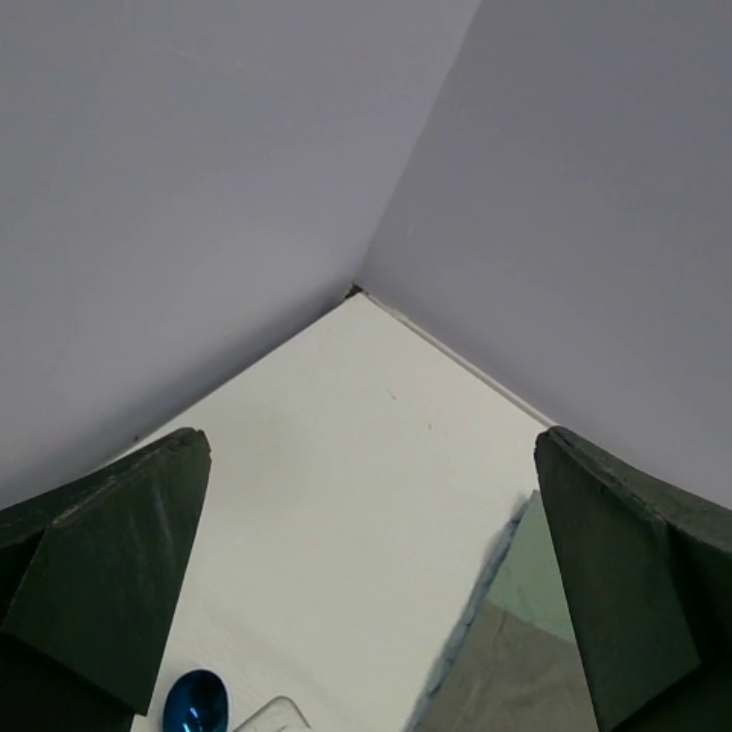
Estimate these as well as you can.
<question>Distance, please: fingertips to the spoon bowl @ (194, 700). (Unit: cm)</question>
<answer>around 29.4 centimeters</answer>
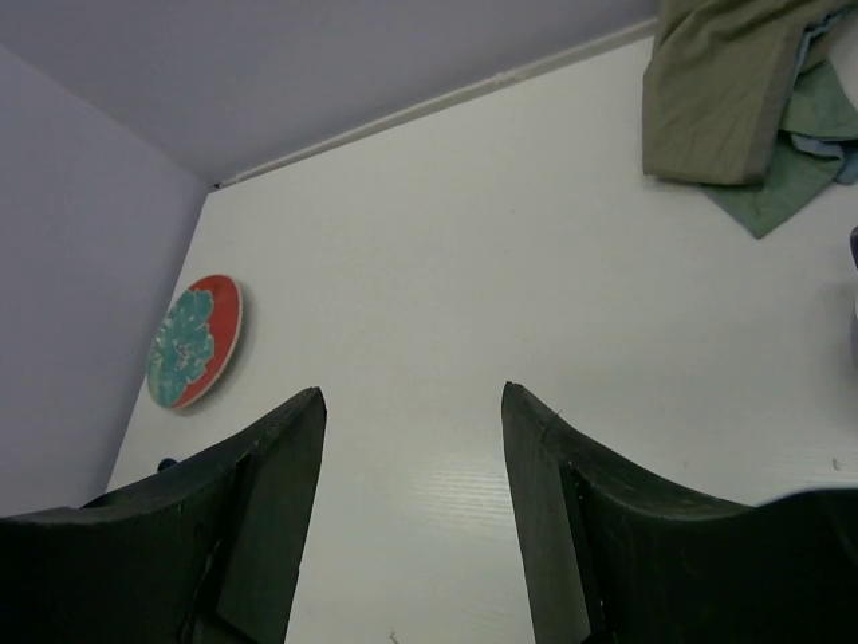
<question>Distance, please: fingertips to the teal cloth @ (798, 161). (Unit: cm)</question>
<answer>around 41.9 centimeters</answer>
